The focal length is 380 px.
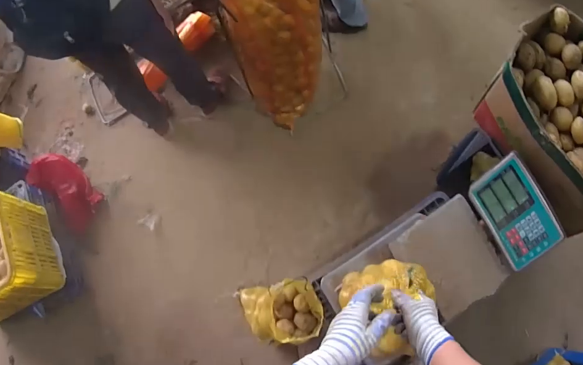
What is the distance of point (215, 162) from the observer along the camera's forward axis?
1.436m

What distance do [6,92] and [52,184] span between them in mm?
891

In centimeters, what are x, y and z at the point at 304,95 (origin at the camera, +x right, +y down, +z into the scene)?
(5.1, -31.0, 133.6)

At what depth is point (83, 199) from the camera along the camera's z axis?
1.400 meters

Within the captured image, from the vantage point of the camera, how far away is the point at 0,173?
1288 mm

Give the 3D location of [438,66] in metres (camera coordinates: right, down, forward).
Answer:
(0.630, -0.463, 1.445)

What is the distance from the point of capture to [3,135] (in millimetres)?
1285

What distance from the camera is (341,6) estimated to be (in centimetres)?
134.2

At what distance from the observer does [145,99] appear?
4.321 ft

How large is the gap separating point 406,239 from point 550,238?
0.325m

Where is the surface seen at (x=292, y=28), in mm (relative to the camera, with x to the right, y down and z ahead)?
(16, -450, 1055)

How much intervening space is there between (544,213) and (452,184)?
0.623 meters

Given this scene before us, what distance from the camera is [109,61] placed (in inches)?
41.05

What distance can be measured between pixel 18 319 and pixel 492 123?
75.93 inches

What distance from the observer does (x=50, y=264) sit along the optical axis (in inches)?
42.04

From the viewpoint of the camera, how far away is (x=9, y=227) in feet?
3.100
